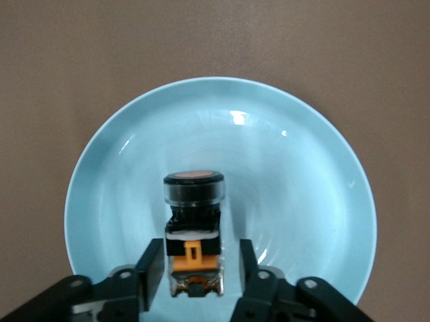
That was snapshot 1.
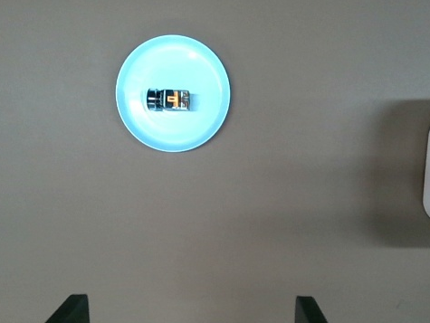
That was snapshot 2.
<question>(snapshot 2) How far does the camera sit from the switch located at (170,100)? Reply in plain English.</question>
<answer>Roughly 55.9 centimeters.</answer>
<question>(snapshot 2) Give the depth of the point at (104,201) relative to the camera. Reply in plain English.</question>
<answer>Approximately 60.9 centimeters.</answer>
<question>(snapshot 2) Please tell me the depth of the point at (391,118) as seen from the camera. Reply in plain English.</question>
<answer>Close to 59.5 centimeters.</answer>
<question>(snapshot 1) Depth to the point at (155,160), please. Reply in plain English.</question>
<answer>The camera is 16.7 centimeters from the point at (155,160).</answer>
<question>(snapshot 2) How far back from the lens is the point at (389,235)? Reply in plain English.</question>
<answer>It's about 61.2 centimeters away.</answer>
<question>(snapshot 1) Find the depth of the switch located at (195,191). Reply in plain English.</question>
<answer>13.8 centimeters or so.</answer>
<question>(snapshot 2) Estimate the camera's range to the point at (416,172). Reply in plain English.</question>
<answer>Somewhere near 60.2 centimeters.</answer>
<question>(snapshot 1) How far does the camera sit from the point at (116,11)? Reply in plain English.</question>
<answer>16.0 centimeters.</answer>
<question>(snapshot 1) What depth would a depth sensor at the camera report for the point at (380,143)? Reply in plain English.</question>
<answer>I'd say 16.1 centimeters.</answer>
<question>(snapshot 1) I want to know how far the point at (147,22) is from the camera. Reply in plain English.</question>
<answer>16.0 centimeters.</answer>
